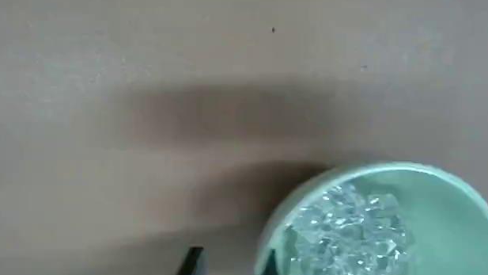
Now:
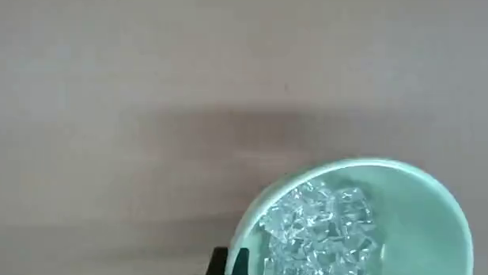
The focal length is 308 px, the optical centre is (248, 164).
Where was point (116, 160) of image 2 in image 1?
[52, 151]
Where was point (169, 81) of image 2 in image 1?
[111, 33]
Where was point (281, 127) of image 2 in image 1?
[273, 86]
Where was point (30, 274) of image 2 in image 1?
out of view
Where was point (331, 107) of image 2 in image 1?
[336, 53]
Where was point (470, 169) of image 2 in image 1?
out of view
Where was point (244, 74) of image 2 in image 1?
[215, 15]
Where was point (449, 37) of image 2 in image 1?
out of view
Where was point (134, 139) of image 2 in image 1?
[73, 119]
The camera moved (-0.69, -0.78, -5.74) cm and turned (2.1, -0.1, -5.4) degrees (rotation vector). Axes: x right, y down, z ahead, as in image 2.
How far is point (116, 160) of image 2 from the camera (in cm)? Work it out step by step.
In image 1: (52, 151)
Lens distortion: small
With the camera's turn undone = (52, 151) rotated by (-2.1, 0.1, 5.4) degrees = (55, 144)
Shift in x = 55 − 116 = -61 px
Pixels from centre = 55 − 248 = -193 px
Depth = (focal length × move right − pixels from centre × move ahead) / shift = (308 × (-0.69) − (-193) × (-5.74)) / (-61) = (-212.52 − 1107.82) / (-61) = -1320.34 / (-61) = 21.6 cm
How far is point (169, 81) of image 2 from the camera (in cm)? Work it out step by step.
In image 1: (111, 33)
Lens distortion: small
With the camera's turn undone = (111, 33) rotated by (-2.1, 0.1, 5.4) degrees = (126, 34)
Shift in y = 34 − 81 = -47 px
Pixels from centre = 34 − 164 = -130 px
Depth = (focal length × move down − pixels from centre × move ahead) / shift = (308 × (-0.78) − (-130) × (-5.74)) / (-47) = (-240.24 − 746.2) / (-47) = -986.44 / (-47) = 21.0 cm
